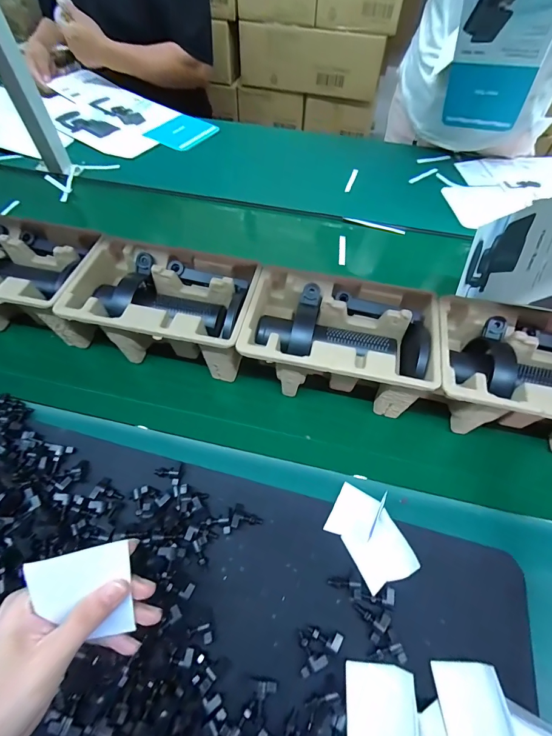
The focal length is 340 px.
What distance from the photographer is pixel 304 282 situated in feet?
1.43

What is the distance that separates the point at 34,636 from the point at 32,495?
0.557 ft

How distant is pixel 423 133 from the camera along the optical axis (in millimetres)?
799

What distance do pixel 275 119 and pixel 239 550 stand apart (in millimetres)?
1494

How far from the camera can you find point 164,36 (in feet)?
2.89

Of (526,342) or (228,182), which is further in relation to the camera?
(228,182)

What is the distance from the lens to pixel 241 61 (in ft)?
3.78

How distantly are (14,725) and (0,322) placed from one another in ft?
1.60

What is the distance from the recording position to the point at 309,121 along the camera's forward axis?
1275mm

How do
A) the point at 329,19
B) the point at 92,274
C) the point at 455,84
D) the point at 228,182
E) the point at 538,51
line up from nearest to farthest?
the point at 92,274 < the point at 538,51 < the point at 455,84 < the point at 228,182 < the point at 329,19

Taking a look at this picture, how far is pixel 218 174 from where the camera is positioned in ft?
2.93

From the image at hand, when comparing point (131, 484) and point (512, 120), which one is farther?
point (512, 120)

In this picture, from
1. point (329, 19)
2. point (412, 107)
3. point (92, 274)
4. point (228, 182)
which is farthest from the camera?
point (329, 19)

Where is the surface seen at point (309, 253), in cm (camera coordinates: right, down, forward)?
(11.4, -38.6, 114.8)

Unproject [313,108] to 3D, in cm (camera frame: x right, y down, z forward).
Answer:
(13.9, -94.8, 124.5)

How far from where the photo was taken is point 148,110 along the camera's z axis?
0.88m

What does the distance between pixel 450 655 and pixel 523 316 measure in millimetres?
369

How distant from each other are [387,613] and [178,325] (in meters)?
0.37

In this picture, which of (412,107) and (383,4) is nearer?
(412,107)

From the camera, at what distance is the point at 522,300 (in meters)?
0.36

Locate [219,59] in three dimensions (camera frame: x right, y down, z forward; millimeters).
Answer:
(-186, -1012, 1117)

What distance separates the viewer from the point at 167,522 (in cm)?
34.5

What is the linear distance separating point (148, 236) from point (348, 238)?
69.1 centimetres
